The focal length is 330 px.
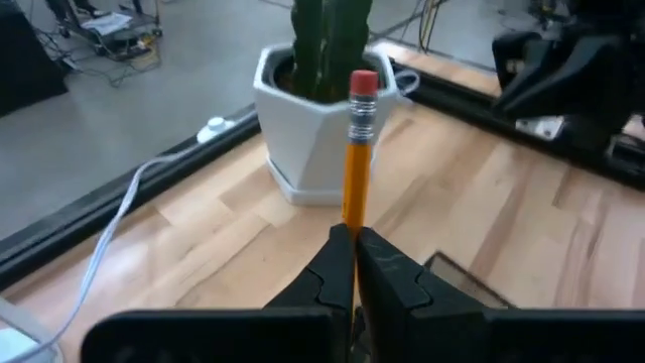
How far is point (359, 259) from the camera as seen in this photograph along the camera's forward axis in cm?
9.1

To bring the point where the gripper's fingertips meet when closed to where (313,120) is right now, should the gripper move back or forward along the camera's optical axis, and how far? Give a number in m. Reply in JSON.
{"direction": "forward", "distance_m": 0.163}

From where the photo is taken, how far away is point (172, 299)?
0.29 m

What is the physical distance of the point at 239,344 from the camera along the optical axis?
35 mm

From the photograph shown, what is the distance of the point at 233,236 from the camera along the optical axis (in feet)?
1.11

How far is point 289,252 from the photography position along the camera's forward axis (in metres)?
0.33

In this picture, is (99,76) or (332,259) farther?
(99,76)

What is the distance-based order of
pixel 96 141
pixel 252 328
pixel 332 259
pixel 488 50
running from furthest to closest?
pixel 488 50 > pixel 96 141 > pixel 332 259 > pixel 252 328

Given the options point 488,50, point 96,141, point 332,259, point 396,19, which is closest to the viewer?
point 332,259

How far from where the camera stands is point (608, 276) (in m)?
0.31

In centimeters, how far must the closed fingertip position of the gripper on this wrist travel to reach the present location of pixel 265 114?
22.4

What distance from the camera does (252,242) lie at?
0.33m

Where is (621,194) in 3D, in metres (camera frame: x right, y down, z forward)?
(0.357, 0.012, 0.390)

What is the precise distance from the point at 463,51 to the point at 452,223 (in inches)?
108.67

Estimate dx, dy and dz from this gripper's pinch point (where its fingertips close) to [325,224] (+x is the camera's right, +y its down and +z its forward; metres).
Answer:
(-0.010, 0.024, 0.242)

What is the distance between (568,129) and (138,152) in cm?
188.2

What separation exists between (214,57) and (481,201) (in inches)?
102.93

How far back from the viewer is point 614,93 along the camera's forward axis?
0.753ft

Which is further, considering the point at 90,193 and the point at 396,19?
the point at 396,19

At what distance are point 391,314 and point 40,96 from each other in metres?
2.79

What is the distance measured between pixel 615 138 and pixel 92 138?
2.22 metres

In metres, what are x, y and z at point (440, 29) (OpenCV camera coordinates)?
(1.066, -1.425, 2.992)

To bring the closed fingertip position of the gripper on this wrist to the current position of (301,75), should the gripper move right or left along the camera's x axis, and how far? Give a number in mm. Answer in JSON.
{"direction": "left", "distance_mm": 31}

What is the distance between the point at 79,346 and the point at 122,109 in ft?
7.12

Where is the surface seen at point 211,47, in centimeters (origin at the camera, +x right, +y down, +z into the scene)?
(-93.8, -111.9, 266.5)

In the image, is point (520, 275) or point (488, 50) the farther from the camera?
point (488, 50)

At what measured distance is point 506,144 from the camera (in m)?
0.45
